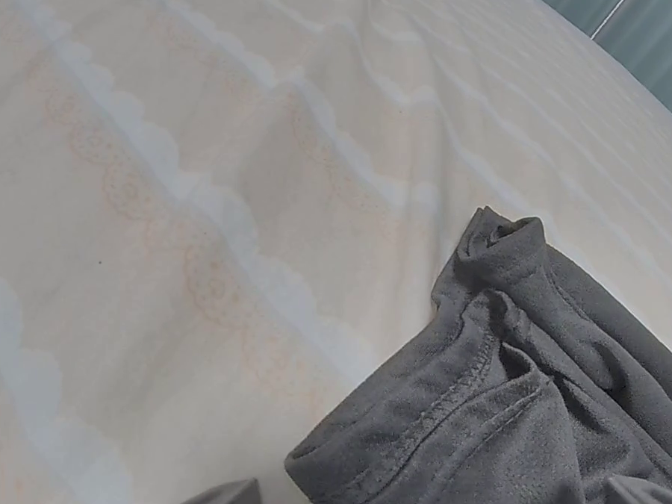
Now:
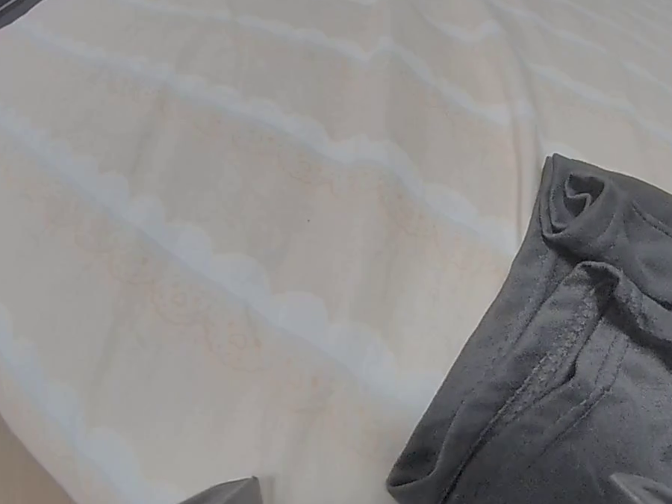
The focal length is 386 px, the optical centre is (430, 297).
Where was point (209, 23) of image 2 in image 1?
out of view
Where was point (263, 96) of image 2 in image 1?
[133, 92]
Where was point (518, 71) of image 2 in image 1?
[437, 149]
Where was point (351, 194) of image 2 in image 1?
[161, 243]
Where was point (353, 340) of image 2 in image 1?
[84, 443]
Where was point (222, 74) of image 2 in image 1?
[110, 53]
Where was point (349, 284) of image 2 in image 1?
[106, 364]
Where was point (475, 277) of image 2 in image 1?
[274, 398]
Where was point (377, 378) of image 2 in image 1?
out of view
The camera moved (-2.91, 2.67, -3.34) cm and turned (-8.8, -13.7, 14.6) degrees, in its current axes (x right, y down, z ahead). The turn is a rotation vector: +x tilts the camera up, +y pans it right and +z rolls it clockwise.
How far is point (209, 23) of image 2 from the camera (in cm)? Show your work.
Match in image 1: out of view, so can't triangulate
Depth ~ 21.6 cm
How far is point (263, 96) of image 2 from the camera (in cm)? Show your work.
Match in image 1: (133, 92)
Lens distortion: too large to triangulate
Depth ~ 18.0 cm
